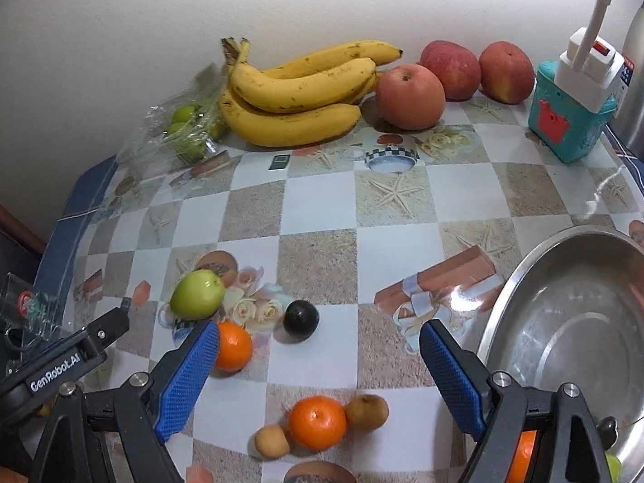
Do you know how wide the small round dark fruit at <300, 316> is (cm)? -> Roughly 2.4 centimetres.
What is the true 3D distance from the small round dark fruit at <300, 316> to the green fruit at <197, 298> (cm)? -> Roughly 8.7 centimetres.
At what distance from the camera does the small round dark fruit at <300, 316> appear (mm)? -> Roughly 184 millimetres.
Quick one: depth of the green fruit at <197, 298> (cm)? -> Roughly 20.5 centimetres.
